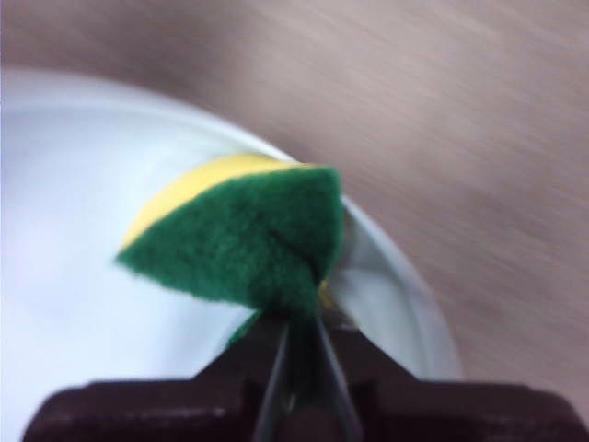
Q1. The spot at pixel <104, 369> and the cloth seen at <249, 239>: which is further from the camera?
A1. the spot at pixel <104, 369>

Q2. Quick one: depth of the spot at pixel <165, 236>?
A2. ~12 cm

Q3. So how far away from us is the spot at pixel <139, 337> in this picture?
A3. ~22 cm

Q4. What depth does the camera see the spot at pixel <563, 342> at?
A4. ~22 cm

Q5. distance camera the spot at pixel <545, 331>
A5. ~22 cm

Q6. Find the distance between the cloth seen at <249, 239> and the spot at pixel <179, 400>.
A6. ~6 cm

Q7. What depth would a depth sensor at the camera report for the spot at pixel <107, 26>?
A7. ~25 cm

